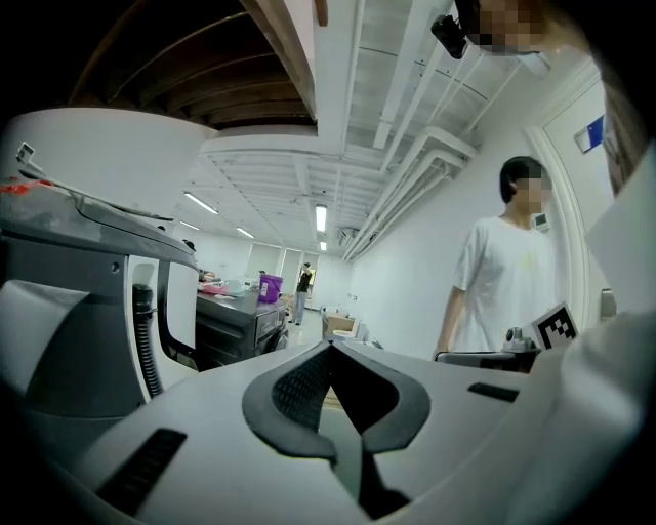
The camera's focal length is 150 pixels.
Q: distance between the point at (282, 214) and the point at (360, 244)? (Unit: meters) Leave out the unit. 2.20
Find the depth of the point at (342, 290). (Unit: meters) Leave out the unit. 4.85
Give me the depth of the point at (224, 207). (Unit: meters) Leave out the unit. 3.84
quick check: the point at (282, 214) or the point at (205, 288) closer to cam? point at (205, 288)
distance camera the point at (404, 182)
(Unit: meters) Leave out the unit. 1.49
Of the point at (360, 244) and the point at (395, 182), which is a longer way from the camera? point at (360, 244)
